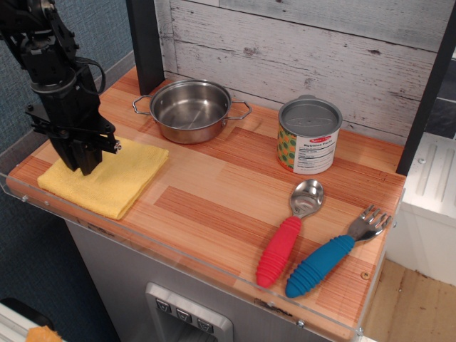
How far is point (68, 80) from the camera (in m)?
0.387
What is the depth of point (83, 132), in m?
0.424
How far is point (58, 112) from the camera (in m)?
0.405
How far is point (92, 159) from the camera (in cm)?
44.1
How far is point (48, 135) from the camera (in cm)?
43.2
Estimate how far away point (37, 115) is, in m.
0.429
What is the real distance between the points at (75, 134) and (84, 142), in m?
0.021
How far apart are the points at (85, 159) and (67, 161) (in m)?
0.031
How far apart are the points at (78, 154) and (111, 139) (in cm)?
4.5
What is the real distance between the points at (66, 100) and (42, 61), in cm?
4.2
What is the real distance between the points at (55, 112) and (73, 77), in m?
0.039
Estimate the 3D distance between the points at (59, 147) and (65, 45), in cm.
11.5
